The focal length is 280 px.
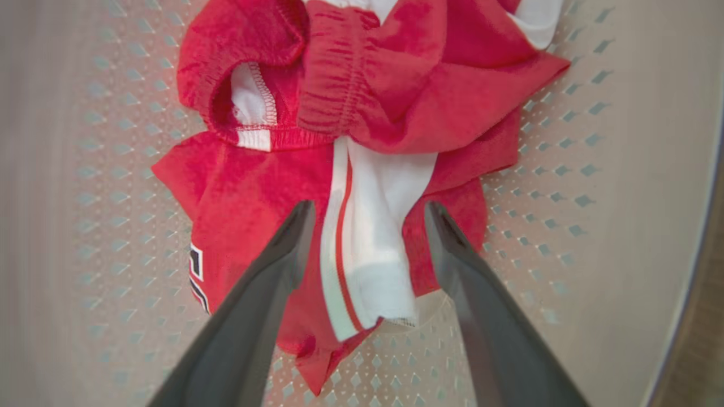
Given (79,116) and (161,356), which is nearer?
(79,116)

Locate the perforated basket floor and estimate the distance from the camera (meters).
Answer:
(566, 198), 0.137 meters

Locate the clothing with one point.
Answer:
[396, 102]

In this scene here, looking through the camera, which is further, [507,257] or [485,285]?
[507,257]

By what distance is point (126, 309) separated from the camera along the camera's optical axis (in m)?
0.130

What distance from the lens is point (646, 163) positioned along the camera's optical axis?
101 millimetres

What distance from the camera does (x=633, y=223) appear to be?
102 mm

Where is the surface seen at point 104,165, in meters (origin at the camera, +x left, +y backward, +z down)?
(0.114, -0.118, -0.013)

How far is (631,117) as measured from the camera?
0.357ft

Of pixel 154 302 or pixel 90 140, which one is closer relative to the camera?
pixel 90 140

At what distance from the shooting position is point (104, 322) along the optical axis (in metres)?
0.120

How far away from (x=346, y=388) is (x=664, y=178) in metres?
0.181

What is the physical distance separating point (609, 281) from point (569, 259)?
0.022m

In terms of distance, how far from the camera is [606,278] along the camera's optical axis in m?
0.108

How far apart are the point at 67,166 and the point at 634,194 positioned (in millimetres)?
224

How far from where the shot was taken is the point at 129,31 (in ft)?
0.382

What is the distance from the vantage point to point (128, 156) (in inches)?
5.03

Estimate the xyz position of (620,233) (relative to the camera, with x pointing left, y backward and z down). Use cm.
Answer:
(-10.3, -10.7, 1.5)

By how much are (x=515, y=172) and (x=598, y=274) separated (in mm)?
79
